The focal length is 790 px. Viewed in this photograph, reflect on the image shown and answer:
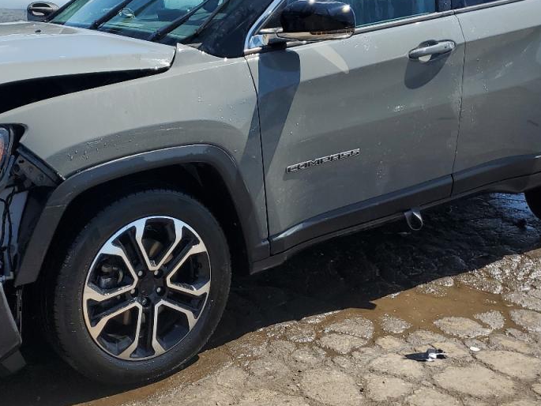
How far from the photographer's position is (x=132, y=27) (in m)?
3.55

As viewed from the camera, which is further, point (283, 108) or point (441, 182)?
point (441, 182)

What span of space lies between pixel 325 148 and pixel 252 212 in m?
0.45

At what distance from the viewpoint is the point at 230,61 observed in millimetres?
3145

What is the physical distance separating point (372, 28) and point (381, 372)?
4.90ft

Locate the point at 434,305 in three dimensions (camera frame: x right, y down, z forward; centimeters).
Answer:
(81, 50, 406)

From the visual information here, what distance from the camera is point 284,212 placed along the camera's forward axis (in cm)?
337

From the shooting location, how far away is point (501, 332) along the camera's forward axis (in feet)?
12.5

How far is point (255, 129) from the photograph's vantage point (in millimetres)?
3170

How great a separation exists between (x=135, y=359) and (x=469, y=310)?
69.3 inches

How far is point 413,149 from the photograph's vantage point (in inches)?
148

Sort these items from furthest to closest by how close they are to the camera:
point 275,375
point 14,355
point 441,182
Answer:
point 441,182 > point 275,375 > point 14,355

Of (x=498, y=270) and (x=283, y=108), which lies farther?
(x=498, y=270)

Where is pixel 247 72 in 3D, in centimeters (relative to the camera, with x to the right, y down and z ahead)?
(-9, -53, 316)

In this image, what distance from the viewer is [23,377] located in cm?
323

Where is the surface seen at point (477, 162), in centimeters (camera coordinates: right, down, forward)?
(104, -21, 410)

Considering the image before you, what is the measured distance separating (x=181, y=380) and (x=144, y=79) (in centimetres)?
124

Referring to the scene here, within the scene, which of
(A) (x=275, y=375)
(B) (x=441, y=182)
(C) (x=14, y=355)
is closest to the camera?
(C) (x=14, y=355)

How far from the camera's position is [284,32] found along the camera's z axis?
10.4 ft

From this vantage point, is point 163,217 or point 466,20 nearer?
point 163,217

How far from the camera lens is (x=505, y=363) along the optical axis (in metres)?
3.52

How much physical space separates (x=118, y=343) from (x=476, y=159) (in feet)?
6.79

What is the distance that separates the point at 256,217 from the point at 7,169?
3.53ft
